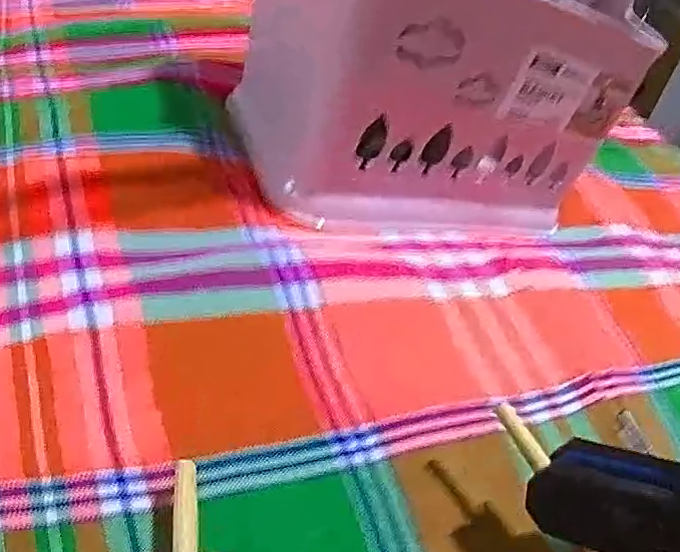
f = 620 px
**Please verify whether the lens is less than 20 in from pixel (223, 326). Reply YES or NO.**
YES

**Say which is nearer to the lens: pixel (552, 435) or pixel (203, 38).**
Measured from the camera, the closer of pixel (552, 435) and pixel (203, 38) is pixel (552, 435).

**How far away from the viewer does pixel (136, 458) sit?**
The distance between the lens and pixel (136, 458) is 5.5 in.

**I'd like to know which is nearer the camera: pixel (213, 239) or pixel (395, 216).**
For pixel (213, 239) versus pixel (395, 216), closer to the camera is pixel (213, 239).

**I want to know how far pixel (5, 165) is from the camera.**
Measured from the camera, pixel (5, 165) is 7.8 in away.

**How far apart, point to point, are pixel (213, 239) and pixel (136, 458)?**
As the crow flies, pixel (213, 239) to pixel (136, 458) is 3.3 in.

